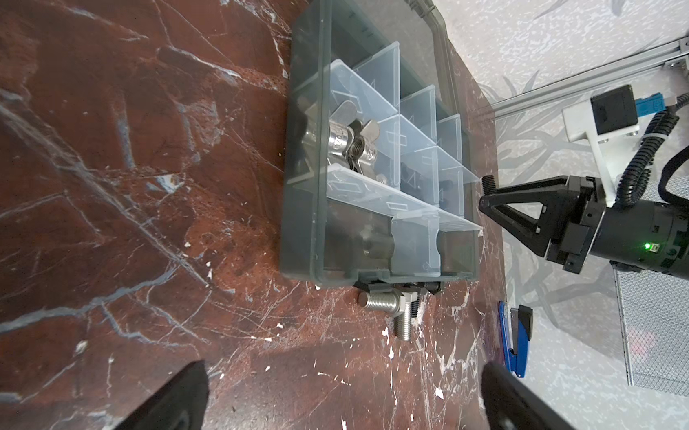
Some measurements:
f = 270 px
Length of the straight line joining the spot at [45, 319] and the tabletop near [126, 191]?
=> They're about 5.8 centimetres apart.
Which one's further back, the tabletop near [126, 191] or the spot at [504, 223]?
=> That's the spot at [504, 223].
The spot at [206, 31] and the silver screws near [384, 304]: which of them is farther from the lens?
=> The silver screws near [384, 304].
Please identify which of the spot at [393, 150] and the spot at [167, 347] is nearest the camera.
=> That would be the spot at [167, 347].
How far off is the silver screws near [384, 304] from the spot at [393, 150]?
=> My estimate is 13.4 centimetres.
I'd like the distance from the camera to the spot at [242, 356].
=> The depth is 17.0 centimetres.
